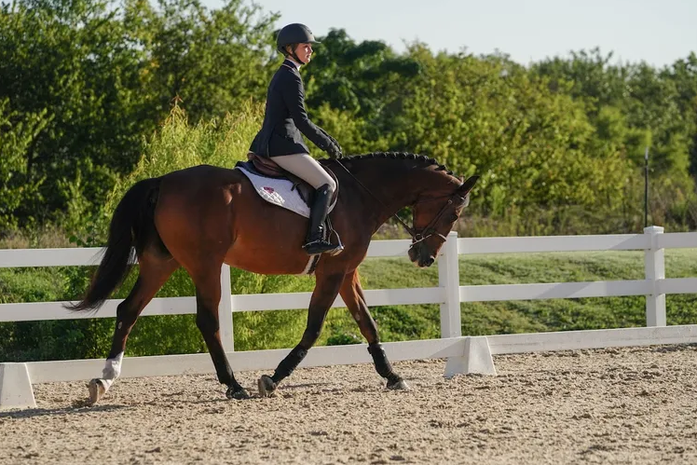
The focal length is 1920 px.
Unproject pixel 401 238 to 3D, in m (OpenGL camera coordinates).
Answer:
(1.07, -0.11, -39.19)

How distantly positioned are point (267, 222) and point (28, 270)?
16.4m

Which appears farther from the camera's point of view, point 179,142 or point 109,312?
point 179,142

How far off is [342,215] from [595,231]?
1177 inches

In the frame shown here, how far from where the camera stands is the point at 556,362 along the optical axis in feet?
58.7

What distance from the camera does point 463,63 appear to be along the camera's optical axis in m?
70.1

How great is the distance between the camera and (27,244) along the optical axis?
34.1 metres

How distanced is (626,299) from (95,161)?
18.2m

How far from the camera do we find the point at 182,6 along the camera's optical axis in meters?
48.7

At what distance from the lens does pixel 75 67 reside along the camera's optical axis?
4440 cm

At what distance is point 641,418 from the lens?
37.9ft

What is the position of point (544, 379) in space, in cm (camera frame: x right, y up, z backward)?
(153, -115, -1500)

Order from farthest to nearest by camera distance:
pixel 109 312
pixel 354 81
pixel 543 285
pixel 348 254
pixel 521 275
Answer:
pixel 354 81 → pixel 521 275 → pixel 543 285 → pixel 109 312 → pixel 348 254

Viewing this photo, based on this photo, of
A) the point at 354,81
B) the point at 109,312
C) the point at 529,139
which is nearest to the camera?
the point at 109,312

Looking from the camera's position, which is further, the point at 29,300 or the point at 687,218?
the point at 687,218

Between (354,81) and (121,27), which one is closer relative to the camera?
(121,27)

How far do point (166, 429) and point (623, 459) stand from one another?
10.5 ft

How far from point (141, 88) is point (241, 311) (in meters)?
29.0

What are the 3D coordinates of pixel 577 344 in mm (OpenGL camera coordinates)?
(2152, -1052, -18081)

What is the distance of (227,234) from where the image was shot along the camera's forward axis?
1338 centimetres

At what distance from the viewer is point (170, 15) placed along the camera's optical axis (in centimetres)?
4862

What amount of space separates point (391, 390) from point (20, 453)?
15.2 ft

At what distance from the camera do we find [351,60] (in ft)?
218
